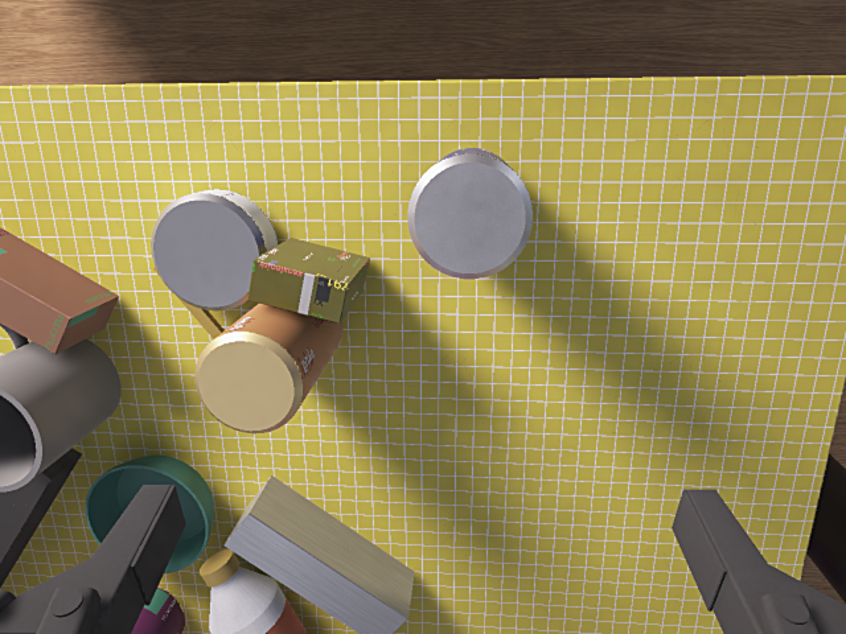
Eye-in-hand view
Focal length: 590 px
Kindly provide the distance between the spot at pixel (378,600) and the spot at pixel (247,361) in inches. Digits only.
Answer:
9.7
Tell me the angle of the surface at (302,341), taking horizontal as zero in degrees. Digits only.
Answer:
90
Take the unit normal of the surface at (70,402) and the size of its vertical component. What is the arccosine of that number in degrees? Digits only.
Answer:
90
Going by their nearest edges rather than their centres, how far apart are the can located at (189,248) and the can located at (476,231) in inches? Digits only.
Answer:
4.5
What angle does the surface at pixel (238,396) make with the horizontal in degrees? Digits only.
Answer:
0
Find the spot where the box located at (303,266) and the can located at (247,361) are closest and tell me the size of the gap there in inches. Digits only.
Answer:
0.2
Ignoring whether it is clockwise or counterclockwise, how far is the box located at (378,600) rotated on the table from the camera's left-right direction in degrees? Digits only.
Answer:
37
